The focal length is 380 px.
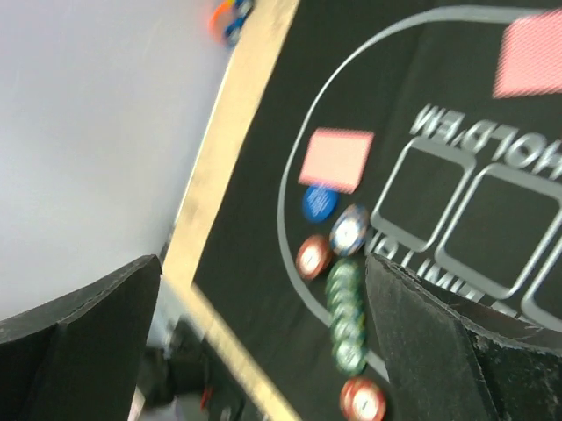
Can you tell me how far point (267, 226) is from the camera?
53.3 centimetres

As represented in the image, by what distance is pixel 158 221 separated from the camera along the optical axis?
30.48 inches

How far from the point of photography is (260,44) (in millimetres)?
597

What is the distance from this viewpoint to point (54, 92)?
0.56 meters

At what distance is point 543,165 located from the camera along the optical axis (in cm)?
31.0

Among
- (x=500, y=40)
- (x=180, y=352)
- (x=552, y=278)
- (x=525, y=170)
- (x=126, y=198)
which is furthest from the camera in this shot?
(x=126, y=198)

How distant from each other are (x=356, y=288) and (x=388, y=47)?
0.879 feet

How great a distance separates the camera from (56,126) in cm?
58.4

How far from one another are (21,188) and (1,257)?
0.13 metres

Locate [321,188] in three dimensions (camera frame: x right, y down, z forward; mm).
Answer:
(49, -27, 466)

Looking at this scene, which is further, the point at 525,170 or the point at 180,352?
the point at 180,352

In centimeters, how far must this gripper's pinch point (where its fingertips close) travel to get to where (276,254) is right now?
36.7

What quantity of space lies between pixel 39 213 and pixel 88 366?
2.138ft

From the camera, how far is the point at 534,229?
12.17 inches

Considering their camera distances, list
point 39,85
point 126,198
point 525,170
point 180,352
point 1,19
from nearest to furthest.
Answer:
1. point 525,170
2. point 1,19
3. point 39,85
4. point 180,352
5. point 126,198

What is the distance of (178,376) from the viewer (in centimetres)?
53.6

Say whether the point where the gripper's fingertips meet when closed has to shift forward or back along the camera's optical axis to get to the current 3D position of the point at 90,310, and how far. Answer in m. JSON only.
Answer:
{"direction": "back", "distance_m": 0.060}

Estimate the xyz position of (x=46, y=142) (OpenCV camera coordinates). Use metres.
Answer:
(-0.372, -0.108, 0.586)

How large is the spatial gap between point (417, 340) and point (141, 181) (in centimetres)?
68.9

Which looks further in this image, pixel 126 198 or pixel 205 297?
pixel 126 198

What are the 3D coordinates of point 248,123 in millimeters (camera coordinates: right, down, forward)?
(-50, -135, 591)

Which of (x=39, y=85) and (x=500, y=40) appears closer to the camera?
(x=500, y=40)

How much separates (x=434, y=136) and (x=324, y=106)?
15.5cm

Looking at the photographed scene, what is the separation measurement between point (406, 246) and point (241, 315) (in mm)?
273

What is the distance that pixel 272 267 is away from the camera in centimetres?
51.5

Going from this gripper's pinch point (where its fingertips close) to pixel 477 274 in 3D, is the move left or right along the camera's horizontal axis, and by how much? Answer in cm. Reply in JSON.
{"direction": "right", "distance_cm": 17.8}

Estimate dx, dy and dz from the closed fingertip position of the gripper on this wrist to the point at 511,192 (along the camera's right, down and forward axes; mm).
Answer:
(200, -43, 177)
